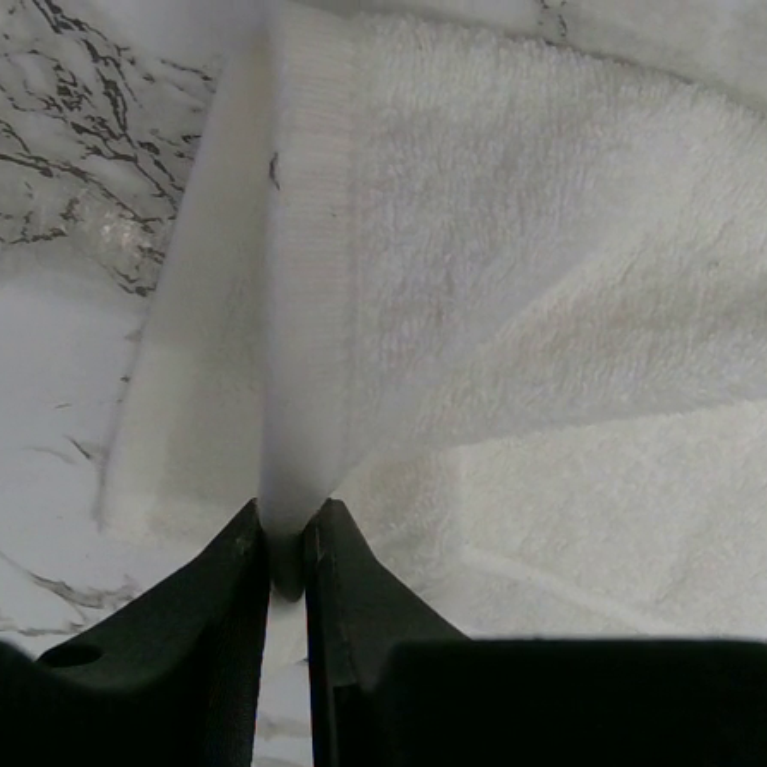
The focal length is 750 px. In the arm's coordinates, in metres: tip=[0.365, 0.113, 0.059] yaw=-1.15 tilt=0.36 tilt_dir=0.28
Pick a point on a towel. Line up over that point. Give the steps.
Towel: pixel (558, 316)
Going straight down, the gripper lands at: (287, 447)
Offset right in the picture ≈ 0.062 m
Offset up in the picture ≈ 0.027 m
Picture right, in the arm's axes = (cos(yaw), sin(yaw)) = (cos(-1.15), sin(-1.15)) = (0.408, -0.913)
Picture up, in the arm's axes = (-sin(yaw), cos(yaw)) = (0.913, 0.408)
Move = offset right × picture right + offset up × picture up = 0.062 × (0.408, -0.913) + 0.027 × (0.913, 0.408) = (0.050, -0.046) m
New position = tip + move = (0.365, 0.113) + (0.050, -0.046) = (0.415, 0.067) m
Length of the move = √(0.050² + (-0.046)²) = 0.068 m
Lined up to begin with (within 0.02 m)? 0.068 ≥ 0.02, so no
